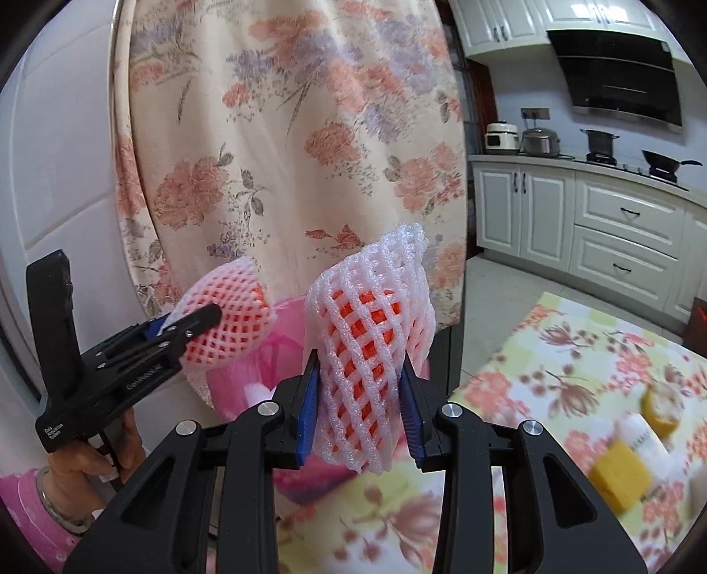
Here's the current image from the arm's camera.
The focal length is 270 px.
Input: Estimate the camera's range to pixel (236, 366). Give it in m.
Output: 0.305 metres
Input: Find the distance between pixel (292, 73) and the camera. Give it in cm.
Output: 31.3 centimetres
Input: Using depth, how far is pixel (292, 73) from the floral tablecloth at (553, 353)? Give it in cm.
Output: 54.9 centimetres
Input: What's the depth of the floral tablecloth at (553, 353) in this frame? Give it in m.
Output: 0.280 metres
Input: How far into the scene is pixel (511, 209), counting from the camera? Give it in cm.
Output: 152.1 centimetres
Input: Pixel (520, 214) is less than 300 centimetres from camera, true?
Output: Yes
